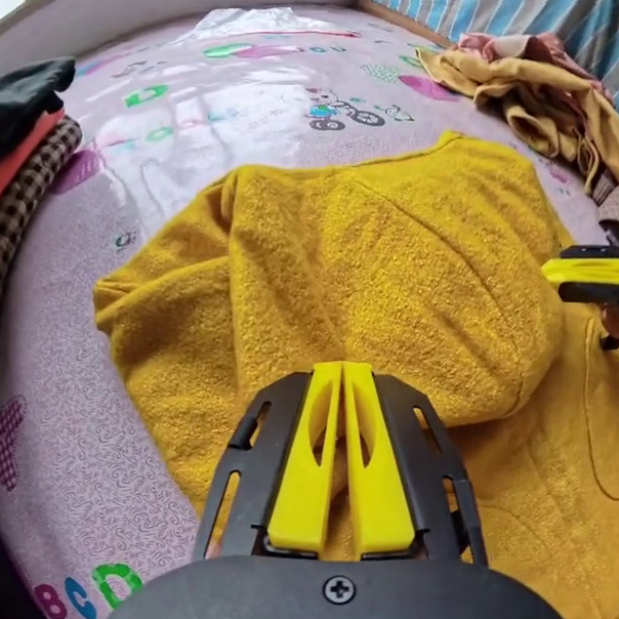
Query: Between pixel (420, 249) and pixel (504, 270), how far is it (cm)?
Result: 6.1 centimeters
Query: Q: distance between pixel (493, 229) and pixel (508, 178) (cm)?
Result: 12.7 centimeters
Query: distance camera pixel (504, 270)
In cm, please.
Result: 17.1 centimeters
Query: How far is pixel (508, 178) from where the picture was taken (cm)?
Result: 25.1 centimeters
Query: Where along the depth axis is pixel (420, 249), counting from the camera (cm)?
Result: 18.6 centimeters
Query: If you measured from the camera, would pixel (126, 202) or pixel (493, 229) be closer?
Result: pixel (493, 229)
